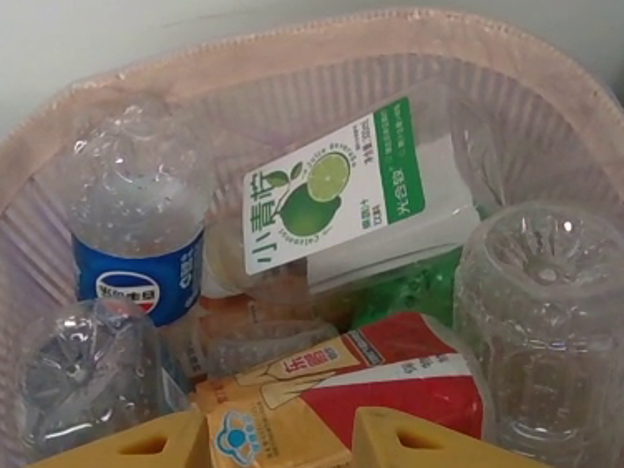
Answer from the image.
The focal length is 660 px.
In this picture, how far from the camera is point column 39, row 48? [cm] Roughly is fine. 53 cm
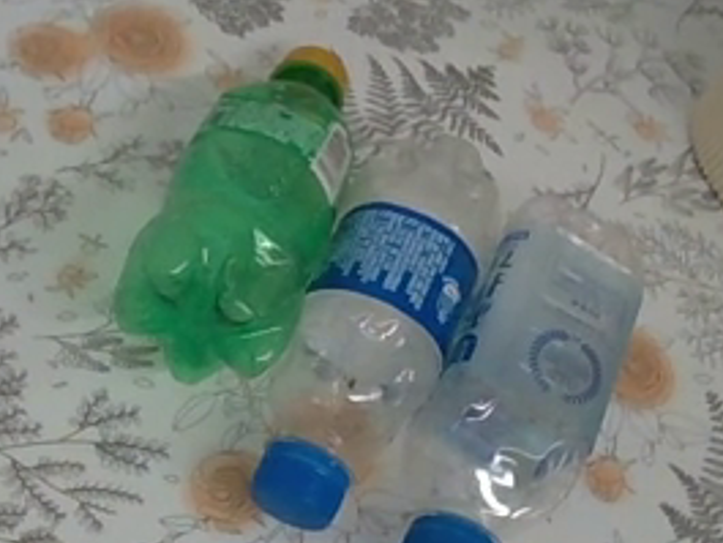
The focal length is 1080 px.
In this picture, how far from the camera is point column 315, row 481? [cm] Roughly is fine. 34 cm
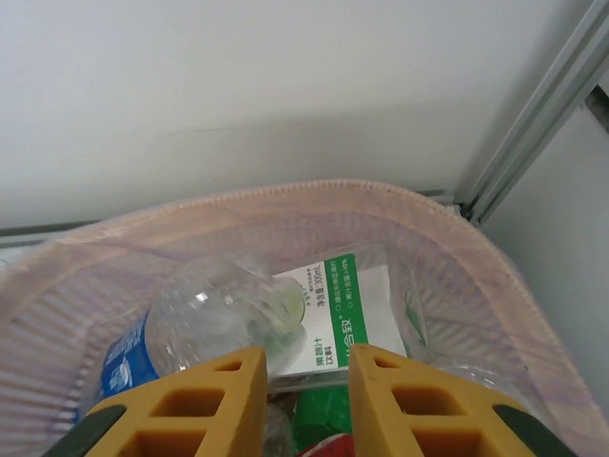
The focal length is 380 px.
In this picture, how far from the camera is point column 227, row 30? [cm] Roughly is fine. 33 cm
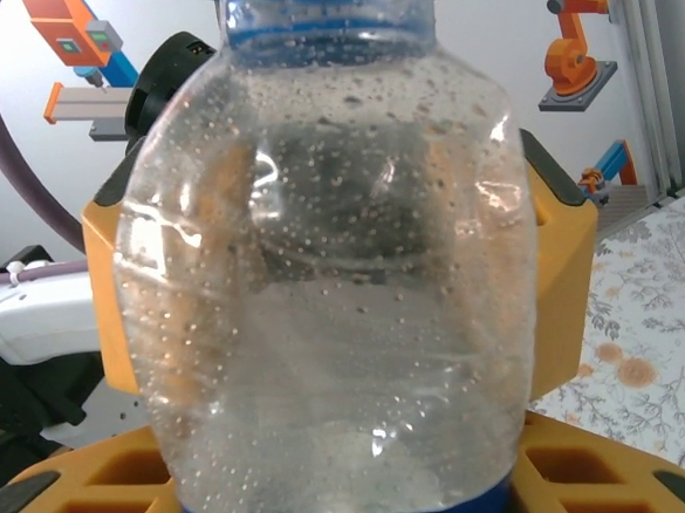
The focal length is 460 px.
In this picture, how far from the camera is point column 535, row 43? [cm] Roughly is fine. 64 cm
